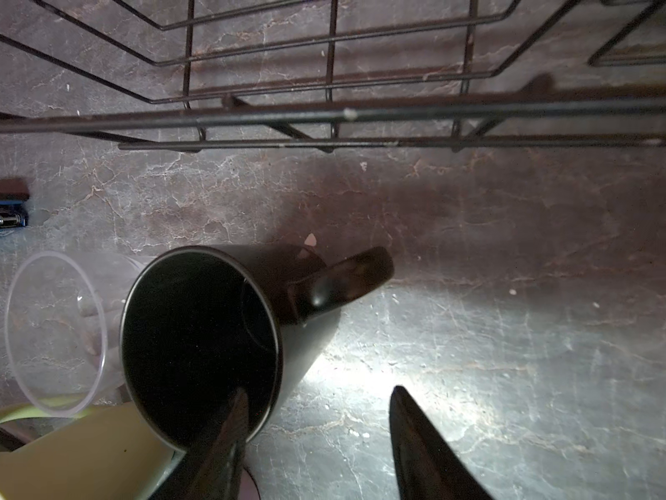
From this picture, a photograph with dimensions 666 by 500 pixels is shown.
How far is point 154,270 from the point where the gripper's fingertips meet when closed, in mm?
84

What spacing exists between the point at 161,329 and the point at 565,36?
0.256m

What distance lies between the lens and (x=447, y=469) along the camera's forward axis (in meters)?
0.062

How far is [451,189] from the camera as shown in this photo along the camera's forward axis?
175 mm

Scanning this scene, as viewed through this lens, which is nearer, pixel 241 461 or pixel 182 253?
pixel 241 461

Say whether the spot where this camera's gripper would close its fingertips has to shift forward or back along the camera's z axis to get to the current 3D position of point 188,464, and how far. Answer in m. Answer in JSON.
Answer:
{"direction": "back", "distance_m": 0.032}

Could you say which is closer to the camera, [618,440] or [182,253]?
[182,253]

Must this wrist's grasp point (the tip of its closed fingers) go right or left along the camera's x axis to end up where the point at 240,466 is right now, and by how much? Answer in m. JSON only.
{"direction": "left", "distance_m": 0.022}

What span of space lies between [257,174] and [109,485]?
0.709 feet

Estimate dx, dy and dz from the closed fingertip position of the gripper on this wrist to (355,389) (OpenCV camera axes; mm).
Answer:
(22, 40, 99)

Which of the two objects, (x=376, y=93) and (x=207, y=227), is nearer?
(x=376, y=93)

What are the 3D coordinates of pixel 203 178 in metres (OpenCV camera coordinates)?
(-0.105, -0.054, 0.219)

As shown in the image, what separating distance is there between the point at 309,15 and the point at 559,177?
0.184 m

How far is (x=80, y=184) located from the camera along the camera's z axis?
0.255 metres

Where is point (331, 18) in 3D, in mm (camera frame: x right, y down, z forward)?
(-1, -143, 181)

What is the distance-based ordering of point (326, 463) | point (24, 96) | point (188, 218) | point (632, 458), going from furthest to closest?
point (24, 96)
point (188, 218)
point (326, 463)
point (632, 458)

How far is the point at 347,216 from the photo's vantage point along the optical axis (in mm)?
191

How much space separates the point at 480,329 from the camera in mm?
174

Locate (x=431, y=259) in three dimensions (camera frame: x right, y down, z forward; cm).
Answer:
(6.0, 0.5, 17.9)

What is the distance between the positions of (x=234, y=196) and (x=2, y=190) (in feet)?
1.001

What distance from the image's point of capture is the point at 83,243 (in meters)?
0.257

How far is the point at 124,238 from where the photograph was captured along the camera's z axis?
0.797 feet

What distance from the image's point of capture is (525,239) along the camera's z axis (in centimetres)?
16.7

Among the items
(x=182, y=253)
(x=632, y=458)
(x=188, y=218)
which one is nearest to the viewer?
(x=182, y=253)

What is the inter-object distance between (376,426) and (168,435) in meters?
0.130

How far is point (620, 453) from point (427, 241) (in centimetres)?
14.1

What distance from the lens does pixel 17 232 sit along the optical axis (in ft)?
0.929
